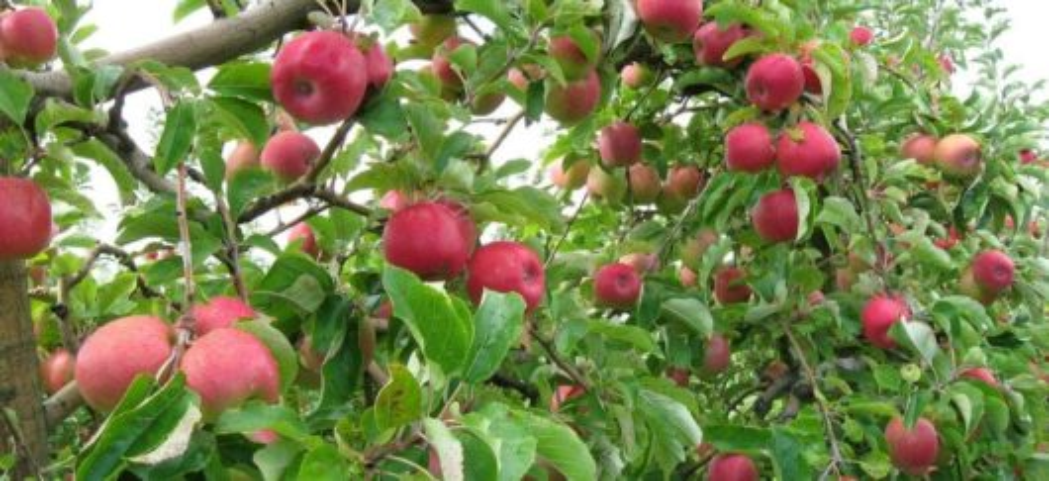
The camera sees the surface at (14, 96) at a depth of 1.42 meters.
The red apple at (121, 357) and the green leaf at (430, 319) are 0.22 meters apart.
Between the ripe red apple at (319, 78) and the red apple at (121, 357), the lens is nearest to the red apple.
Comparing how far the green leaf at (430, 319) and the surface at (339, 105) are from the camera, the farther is the surface at (339, 105).
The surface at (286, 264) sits 1.58 meters from the camera.
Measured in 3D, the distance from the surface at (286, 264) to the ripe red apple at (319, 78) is 0.19 meters.
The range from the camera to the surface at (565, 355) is 1.80 meters.
